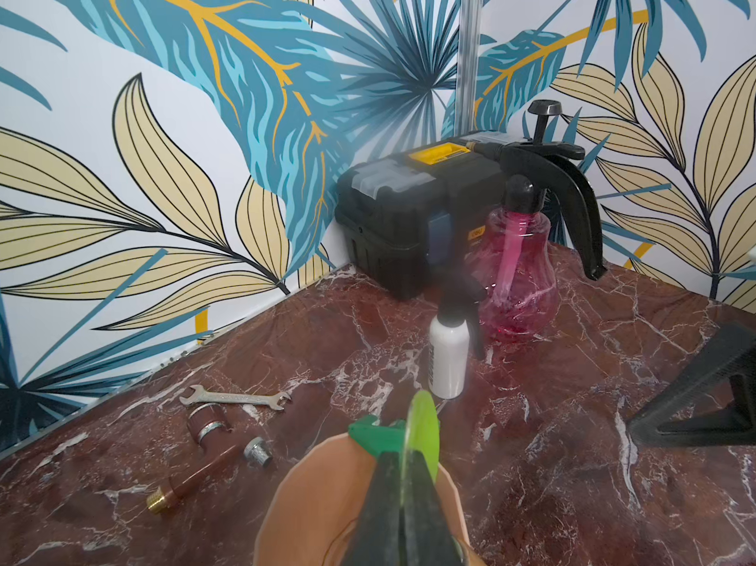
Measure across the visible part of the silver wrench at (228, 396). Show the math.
Actual size ≈ 12.7 cm
Endpoints: (192, 394), (283, 400)
Apparent size = sqrt((283 - 192)^2 + (400 - 394)^2) = 91 px
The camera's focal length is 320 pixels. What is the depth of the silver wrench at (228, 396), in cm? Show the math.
Distance from the camera = focal length * actual size / apparent size = 320 * 12.7 / 91 = 44.7 cm
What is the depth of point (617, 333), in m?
0.496
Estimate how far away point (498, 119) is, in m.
0.748
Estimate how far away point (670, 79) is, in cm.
51.7
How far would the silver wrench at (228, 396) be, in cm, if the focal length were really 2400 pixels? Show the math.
Distance from the camera = focal length * actual size / apparent size = 2400 * 12.7 / 91 = 334.9 cm
